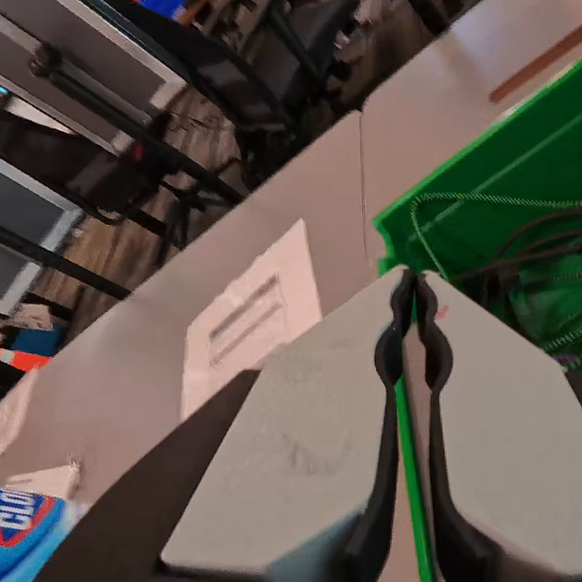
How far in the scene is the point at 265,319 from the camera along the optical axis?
1.909ft

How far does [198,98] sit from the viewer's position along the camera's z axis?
4.751m

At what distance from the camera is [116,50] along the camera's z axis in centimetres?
84.7

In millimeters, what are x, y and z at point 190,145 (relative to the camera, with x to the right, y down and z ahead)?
(-682, -1090, 4386)

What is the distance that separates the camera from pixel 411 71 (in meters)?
0.598

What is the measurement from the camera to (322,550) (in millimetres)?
66

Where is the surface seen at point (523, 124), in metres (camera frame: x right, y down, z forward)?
(0.126, -0.090, 0.267)

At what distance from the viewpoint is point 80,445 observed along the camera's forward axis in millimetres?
813

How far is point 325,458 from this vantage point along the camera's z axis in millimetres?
78

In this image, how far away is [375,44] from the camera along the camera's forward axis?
8.779 ft

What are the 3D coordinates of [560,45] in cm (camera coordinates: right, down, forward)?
(23.0, -21.0, 42.0)

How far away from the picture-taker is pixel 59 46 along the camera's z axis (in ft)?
2.835
